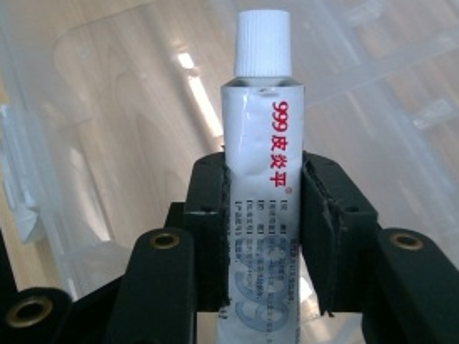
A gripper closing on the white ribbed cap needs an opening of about 0.014 m.
